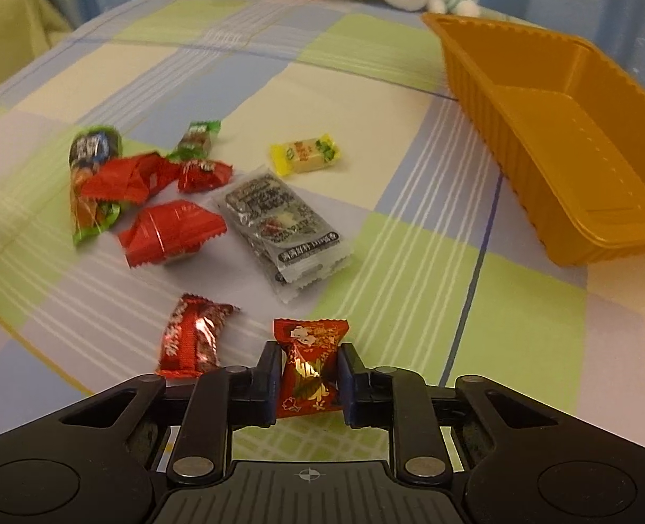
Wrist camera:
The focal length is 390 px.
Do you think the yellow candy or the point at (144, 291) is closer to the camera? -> the point at (144, 291)
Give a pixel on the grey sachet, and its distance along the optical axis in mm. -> (283, 224), 206 millimeters
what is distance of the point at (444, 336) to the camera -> around 191 millimeters
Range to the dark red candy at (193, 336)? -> around 171 millimeters
